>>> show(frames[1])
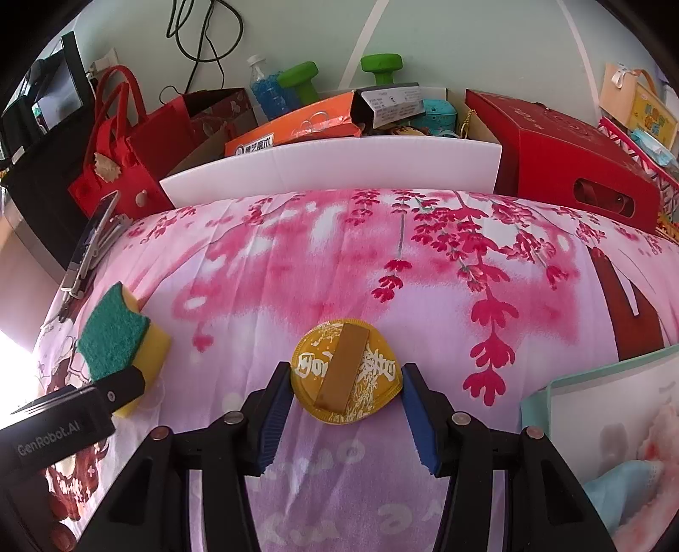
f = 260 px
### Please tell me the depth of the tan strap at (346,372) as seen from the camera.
11.1 cm

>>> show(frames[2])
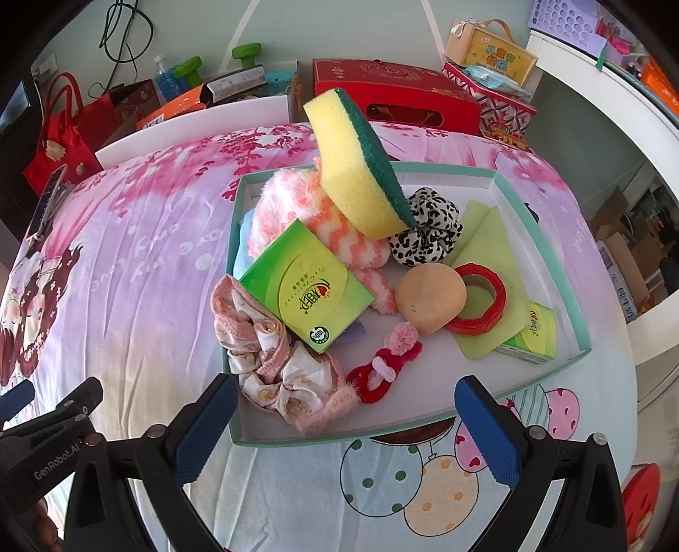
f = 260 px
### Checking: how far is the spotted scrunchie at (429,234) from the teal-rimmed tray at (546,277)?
15.0 cm

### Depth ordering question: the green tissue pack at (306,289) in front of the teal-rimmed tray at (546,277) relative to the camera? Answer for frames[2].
Yes

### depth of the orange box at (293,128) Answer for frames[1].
22.4 cm

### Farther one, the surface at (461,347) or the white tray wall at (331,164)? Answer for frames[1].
The white tray wall at (331,164)

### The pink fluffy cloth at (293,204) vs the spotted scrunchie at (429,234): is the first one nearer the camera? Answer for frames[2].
Yes

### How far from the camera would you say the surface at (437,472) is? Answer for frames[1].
6.2 cm

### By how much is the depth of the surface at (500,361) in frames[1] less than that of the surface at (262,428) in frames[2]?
3.4 cm

